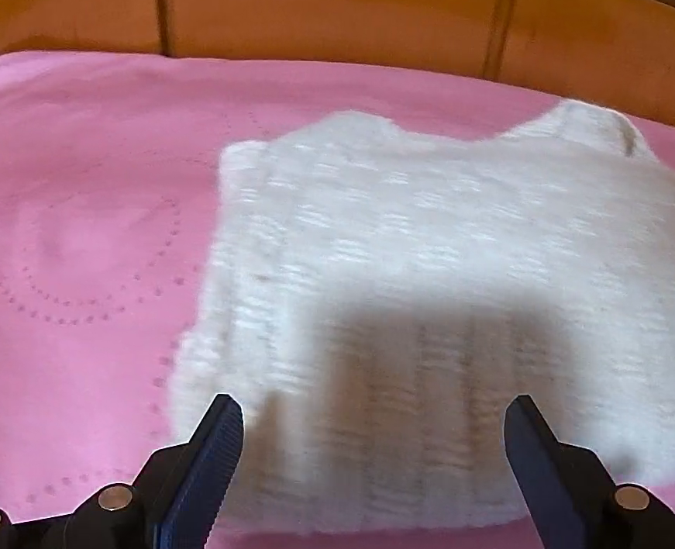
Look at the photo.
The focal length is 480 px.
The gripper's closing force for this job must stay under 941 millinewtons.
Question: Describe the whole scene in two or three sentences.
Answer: A white knitted garment lies on a pink surface decorated with dotted patterns. Two dark gripper fingers reach in from the bottom corners, and an orange-brown panelled surface runs along the top.

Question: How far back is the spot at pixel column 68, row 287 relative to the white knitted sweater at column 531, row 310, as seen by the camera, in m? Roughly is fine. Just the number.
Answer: 0.05

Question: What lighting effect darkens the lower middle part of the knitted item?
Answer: A soft shadow

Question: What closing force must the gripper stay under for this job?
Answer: The gripper must stay under 941 millinewtons.

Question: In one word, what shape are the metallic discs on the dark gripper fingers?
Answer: Round

